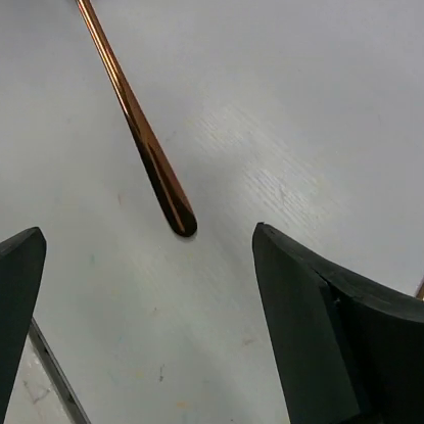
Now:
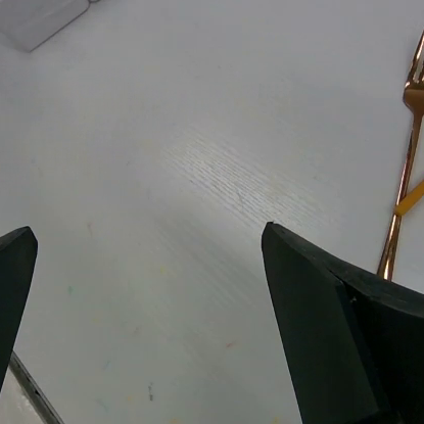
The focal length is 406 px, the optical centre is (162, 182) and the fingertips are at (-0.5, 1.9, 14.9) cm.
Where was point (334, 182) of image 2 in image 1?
[386, 194]
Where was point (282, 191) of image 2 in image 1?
[327, 195]
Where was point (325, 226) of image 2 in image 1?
[367, 239]
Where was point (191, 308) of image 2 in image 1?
[213, 299]
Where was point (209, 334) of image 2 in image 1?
[228, 328]
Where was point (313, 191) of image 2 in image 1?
[361, 200]
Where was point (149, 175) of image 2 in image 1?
[189, 155]
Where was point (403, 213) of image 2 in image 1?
out of view
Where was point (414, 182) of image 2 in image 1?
out of view
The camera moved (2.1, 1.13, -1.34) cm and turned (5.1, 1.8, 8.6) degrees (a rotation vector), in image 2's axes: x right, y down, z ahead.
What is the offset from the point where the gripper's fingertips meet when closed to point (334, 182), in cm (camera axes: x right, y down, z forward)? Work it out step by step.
Same point in image 1: (386, 194)
Lens distortion: small
Without the rotation = (386, 194) rotated by (-5.1, -1.8, -8.6) degrees = (372, 197)
Shift in x = 372 − 334 = 38 px
Pixels from centre = 372 − 162 = 210 px
Depth = (focal length × move right − pixels from centre × move ahead) / shift = (406 × 2.1 − 210 × (-1.34)) / 38 = (852.6 − (-281.4)) / 38 = 1134 / 38 = 29.8 cm
Right of the camera = (x − centre x) × depth / focal length = (334 − 162) × 29.8 / 406 = 12.6 cm
Down from the camera = (y − centre y) × depth / focal length = (182 − 182) × 29.8 / 406 = 0.0 cm
From the fingertips = (right, down, depth) − fingertips = (12.6, 0.0, 29.8) − (-0.5, 1.9, 14.9) = (13.1, -1.9, 14.9) cm
Is that point where the fingertips would close? no
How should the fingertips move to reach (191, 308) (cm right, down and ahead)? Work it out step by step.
Same point in image 1: (213, 299)
Lens distortion: small
Without the rotation = (213, 299) rotated by (-5.1, -1.8, -8.6) degrees = (222, 330)
Shift in x = 222 − 191 = 31 px
Pixels from centre = 222 − 162 = 60 px
Depth = (focal length × move right − pixels from centre × move ahead) / shift = (406 × 2.1 − 60 × (-1.34)) / 31 = (852.6 − (-80.4)) / 31 = 933 / 31 = 30.1 cm
Right of the camera = (x − centre x) × depth / focal length = (191 − 162) × 30.1 / 406 = 2.2 cm
Down from the camera = (y − centre y) × depth / focal length = (308 − 182) × 30.1 / 406 = 9.3 cm
From the fingertips = (right, down, depth) − fingertips = (2.2, 9.3, 30.1) − (-0.5, 1.9, 14.9) = (2.7, 7.4, 15.2) cm
Is that point where the fingertips would close? no
